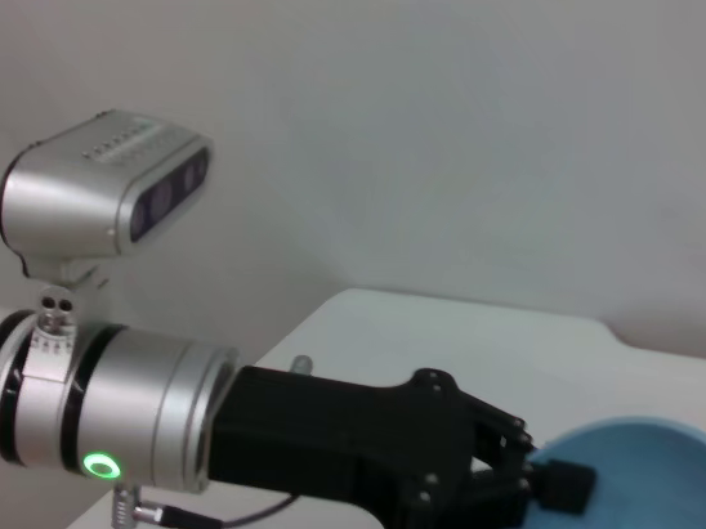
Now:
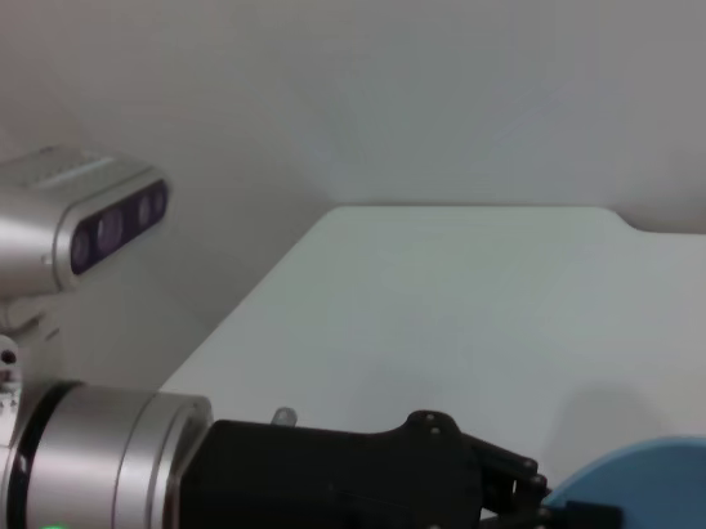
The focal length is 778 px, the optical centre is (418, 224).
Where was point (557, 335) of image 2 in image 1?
[544, 433]
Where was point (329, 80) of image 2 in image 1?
[358, 174]
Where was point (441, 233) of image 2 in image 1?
[445, 324]
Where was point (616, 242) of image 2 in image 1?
[606, 352]
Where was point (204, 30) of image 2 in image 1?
[251, 117]
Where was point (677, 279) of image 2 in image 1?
[658, 393]
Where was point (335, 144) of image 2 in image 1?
[356, 231]
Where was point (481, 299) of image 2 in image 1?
[476, 391]
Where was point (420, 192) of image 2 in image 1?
[430, 283]
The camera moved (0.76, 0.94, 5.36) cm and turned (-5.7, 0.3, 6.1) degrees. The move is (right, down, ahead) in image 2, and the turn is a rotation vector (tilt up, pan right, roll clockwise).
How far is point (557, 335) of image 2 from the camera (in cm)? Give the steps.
In image 1: (544, 433)
Lens distortion: small
Without the rotation = (544, 433) rotated by (5.7, -0.3, -6.1) degrees = (554, 338)
Parallax in x = 554 - 557 = -3 px, too small to triangulate
Depth ≈ 50.2 cm
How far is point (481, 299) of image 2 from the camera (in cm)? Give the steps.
In image 1: (476, 391)
Lens distortion: small
Without the rotation = (476, 391) rotated by (5.7, -0.3, -6.1) degrees = (484, 305)
Parallax in y = 305 - 299 = 6 px, too small to triangulate
Depth ≈ 57.3 cm
